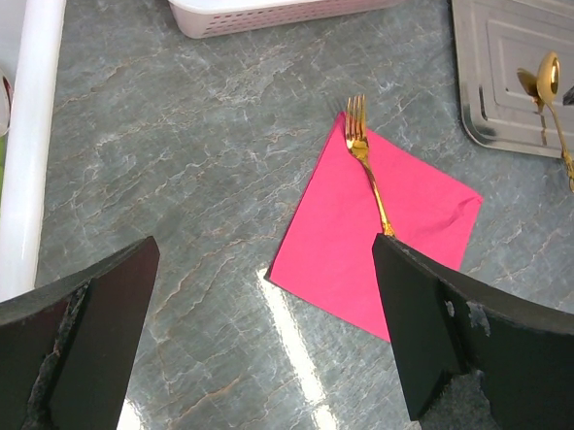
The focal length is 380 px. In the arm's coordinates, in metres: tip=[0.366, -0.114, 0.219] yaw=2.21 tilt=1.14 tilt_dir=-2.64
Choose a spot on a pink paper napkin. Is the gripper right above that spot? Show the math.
Pink paper napkin: at (324, 259)
Spot straight below the gripper: (201, 271)
Offset right in the picture ≈ 0.122 m
Offset up in the picture ≈ 0.014 m
Picture right, in the arm's axes = (cos(yaw), sin(yaw)) = (cos(2.21), sin(2.21)) = (-0.597, 0.803)
Picture up, in the arm's axes = (-sin(yaw), cos(yaw)) = (-0.803, -0.597)
Move = offset right * picture right + offset up * picture up = 0.122 * (-0.597, 0.803) + 0.014 * (-0.803, -0.597) = (-0.084, 0.090) m
Target = tip + move = (0.366, -0.114) + (-0.084, 0.090) = (0.282, -0.024) m
Length of the move = sqrt((-0.084)^2 + 0.090^2) = 0.123 m
Lined up (within 0.02 m)? 0.123 >= 0.02, so no
